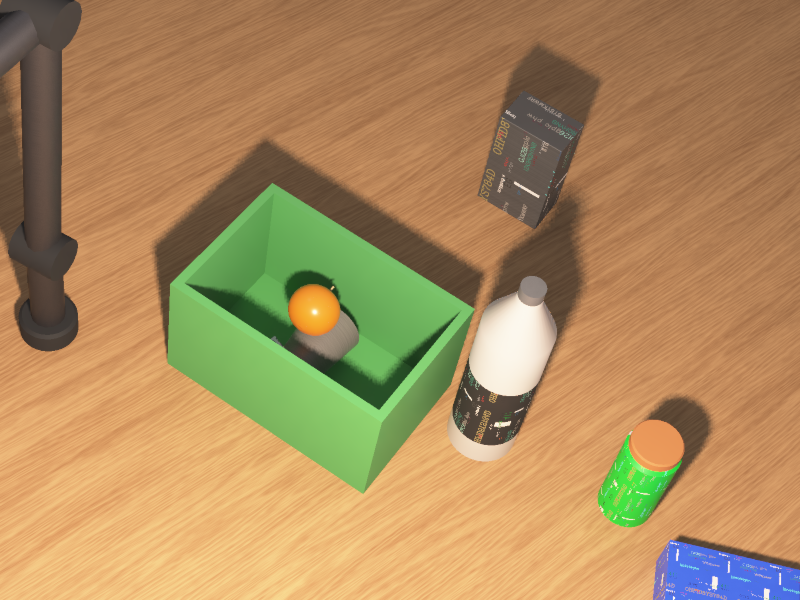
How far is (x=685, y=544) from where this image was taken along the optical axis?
1.79 m

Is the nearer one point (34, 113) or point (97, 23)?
point (34, 113)

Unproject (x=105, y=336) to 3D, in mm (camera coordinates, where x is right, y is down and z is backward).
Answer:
(-371, 46, -1918)

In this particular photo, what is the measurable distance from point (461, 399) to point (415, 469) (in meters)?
0.11

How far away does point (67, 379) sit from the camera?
1874 mm

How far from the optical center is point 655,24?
239.8cm

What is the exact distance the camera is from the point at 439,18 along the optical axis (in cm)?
233.6

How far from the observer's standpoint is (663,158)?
2.23m

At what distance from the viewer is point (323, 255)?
1.90 metres

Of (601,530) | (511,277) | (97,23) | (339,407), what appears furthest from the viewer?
(97,23)

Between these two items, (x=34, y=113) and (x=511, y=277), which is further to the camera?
(x=511, y=277)

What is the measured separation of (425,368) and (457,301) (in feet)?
0.35

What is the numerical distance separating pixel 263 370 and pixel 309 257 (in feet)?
0.66

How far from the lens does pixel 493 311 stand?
171.3 centimetres

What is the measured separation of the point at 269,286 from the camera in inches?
78.53

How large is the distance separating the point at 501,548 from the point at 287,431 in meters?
0.29

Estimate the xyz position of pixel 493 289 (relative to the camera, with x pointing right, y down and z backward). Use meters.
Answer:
(0.126, -0.014, -2.048)

